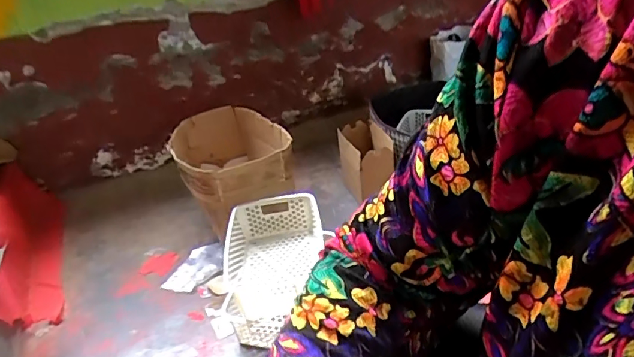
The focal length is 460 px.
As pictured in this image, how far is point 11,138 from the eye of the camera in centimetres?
155.5

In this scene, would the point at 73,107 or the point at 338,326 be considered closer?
the point at 338,326

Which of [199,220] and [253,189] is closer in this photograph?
[253,189]

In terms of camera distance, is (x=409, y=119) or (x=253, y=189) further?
(x=409, y=119)

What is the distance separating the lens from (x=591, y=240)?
19.5 centimetres

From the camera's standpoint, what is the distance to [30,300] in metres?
1.138

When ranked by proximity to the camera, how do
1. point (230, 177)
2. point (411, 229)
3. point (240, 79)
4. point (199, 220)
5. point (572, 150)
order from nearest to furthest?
point (572, 150)
point (411, 229)
point (230, 177)
point (199, 220)
point (240, 79)

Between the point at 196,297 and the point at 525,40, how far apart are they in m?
1.060

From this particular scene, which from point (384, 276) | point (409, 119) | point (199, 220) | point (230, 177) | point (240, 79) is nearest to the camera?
point (384, 276)

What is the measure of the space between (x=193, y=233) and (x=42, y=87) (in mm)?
792

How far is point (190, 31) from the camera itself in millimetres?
1770

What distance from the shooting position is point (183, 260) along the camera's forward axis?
127.7 centimetres

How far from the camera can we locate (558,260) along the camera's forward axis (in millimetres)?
220

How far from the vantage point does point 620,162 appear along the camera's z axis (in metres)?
0.190

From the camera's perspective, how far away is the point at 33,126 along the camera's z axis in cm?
160.6

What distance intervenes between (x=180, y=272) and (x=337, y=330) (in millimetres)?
995

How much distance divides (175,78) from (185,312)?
3.058 ft

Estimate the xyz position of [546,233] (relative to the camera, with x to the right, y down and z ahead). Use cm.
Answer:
(11.0, 2.6, 22.3)

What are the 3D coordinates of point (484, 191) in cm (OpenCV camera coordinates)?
(8.8, 0.7, 24.3)

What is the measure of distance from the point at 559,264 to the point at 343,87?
5.677ft

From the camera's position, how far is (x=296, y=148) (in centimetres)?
174.1

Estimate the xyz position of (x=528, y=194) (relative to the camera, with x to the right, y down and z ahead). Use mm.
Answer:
(104, 8, 228)

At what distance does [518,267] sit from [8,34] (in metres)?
1.877
